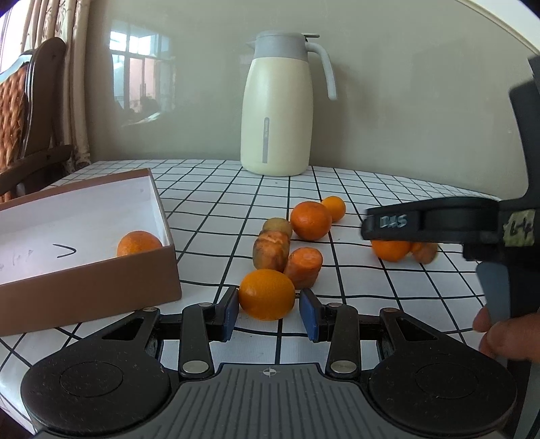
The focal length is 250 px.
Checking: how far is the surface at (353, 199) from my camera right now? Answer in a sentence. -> The camera is 36.8 centimeters from the surface at (353, 199).
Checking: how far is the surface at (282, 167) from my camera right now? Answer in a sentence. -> The camera is 43.3 centimeters from the surface at (282, 167).
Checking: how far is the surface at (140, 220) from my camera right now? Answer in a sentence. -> The camera is 27.4 centimeters from the surface at (140, 220).
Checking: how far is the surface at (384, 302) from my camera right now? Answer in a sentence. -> The camera is 18.0 centimeters from the surface at (384, 302).
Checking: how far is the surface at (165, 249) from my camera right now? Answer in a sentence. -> The camera is 14.9 centimeters from the surface at (165, 249).
